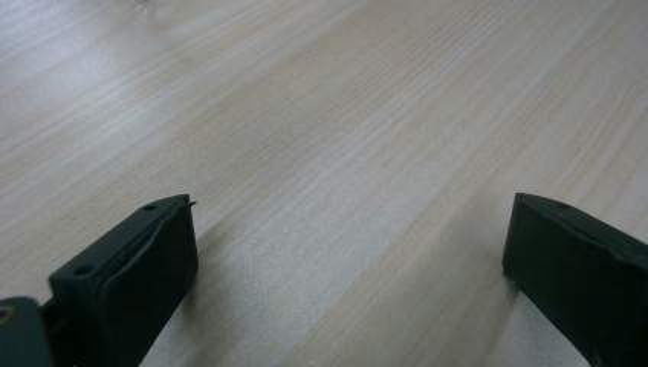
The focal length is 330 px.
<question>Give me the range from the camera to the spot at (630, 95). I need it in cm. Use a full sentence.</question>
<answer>The z-distance from the camera to the spot at (630, 95) is 13.7cm.</answer>
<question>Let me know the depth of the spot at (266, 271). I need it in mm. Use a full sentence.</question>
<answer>Seen from the camera, the spot at (266, 271) lies at a depth of 102mm.</answer>
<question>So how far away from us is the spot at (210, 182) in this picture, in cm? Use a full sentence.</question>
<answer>The spot at (210, 182) sits 11.6cm from the camera.</answer>
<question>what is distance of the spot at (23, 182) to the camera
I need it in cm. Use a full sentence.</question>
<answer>The distance between the lens and the spot at (23, 182) is 11.5cm.</answer>
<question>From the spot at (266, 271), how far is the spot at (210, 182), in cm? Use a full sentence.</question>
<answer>Going straight from the spot at (266, 271) to the spot at (210, 182) covers 3.8cm.</answer>
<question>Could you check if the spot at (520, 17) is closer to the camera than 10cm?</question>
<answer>No</answer>
